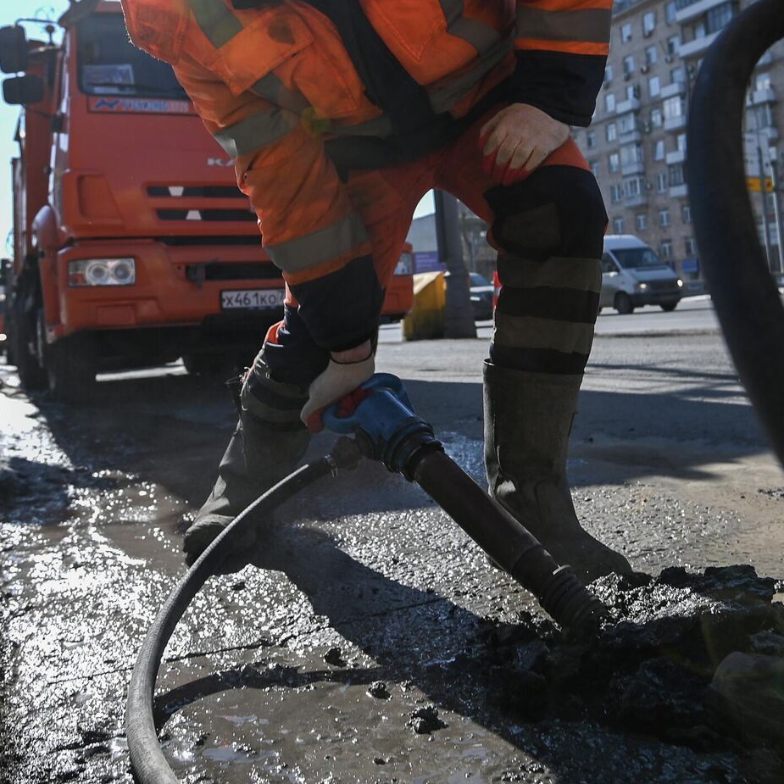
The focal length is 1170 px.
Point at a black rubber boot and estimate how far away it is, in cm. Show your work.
Position in the image: (539, 464)
Edge pixels: (505, 367), (585, 580)
Size in the image = √((585 - 505)² + (580 - 367)²) = 228 px
Real size ≈ 34.8 cm
Distance from the camera = focal length × real size / size in the image = 1170 × 34.8 / 228 = 178.6 cm
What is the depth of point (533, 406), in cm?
180.3
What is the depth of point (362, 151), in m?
1.933
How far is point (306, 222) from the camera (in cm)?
189.8
